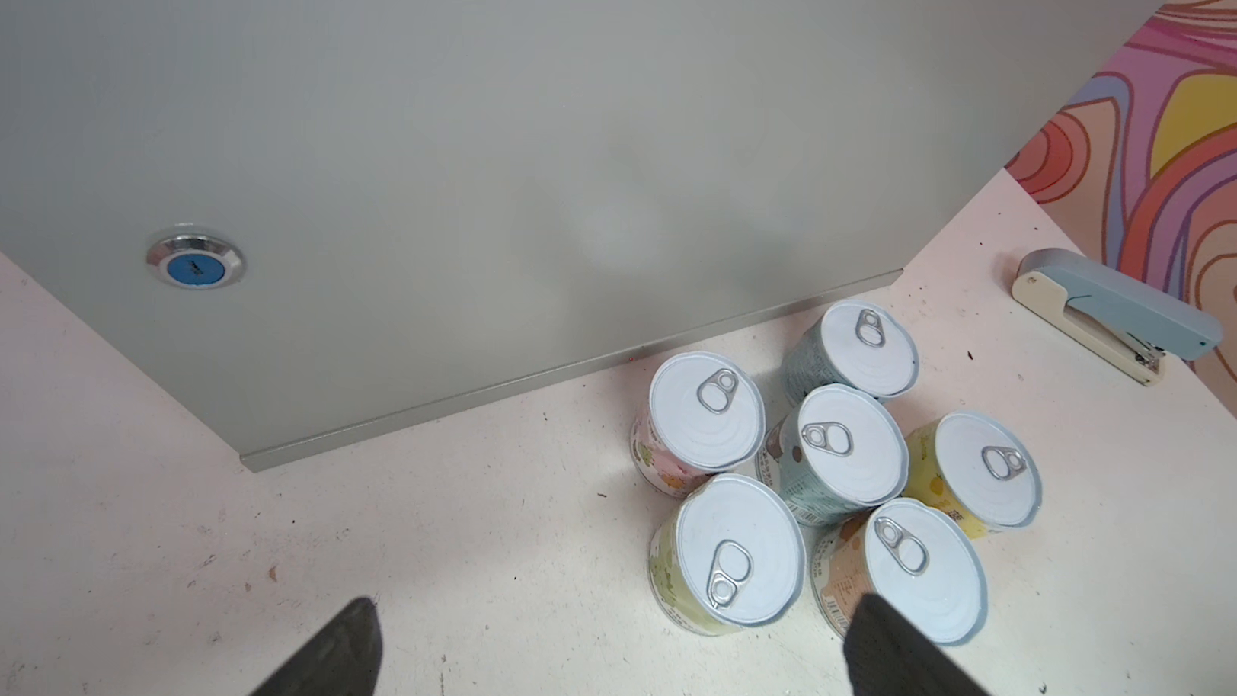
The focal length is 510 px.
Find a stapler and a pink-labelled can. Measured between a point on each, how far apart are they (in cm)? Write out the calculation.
Stapler: at (1123, 319), depth ≈ 46.7 cm
Pink-labelled can: at (701, 417), depth ≈ 31.4 cm
Difference across the image ≈ 41.6 cm
Depth difference = 46.7 - 31.4 = 15.3 cm
Distance = sqrt(difference across the image^2 + depth difference^2) = sqrt(41.6^2 + 15.3^2) = 44.3 cm
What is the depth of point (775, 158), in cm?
26.1
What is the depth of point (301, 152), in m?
0.162
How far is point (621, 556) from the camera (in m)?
0.323
